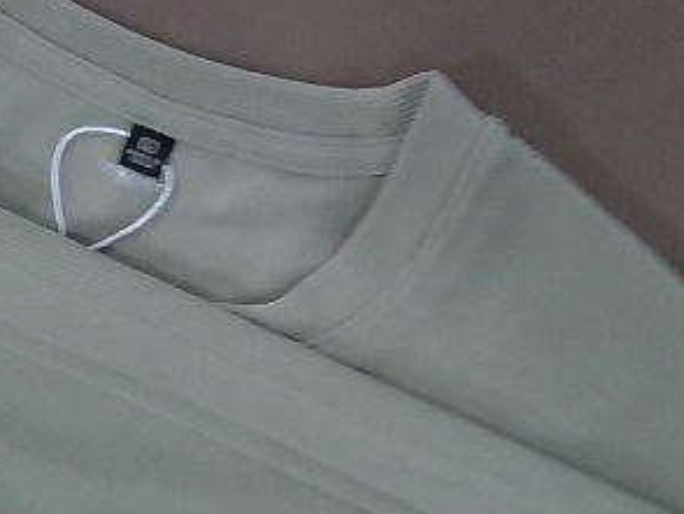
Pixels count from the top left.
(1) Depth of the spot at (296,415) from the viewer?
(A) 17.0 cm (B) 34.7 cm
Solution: (B) 34.7 cm
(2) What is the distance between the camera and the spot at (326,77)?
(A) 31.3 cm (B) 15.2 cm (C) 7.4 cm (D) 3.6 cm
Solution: (A) 31.3 cm
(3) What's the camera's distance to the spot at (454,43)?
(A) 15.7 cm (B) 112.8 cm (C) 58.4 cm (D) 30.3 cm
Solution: (D) 30.3 cm
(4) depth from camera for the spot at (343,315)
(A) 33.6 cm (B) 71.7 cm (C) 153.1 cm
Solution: (A) 33.6 cm
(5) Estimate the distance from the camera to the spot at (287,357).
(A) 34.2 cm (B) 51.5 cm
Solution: (A) 34.2 cm
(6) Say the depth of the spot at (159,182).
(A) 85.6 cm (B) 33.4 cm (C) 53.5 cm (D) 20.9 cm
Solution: (B) 33.4 cm
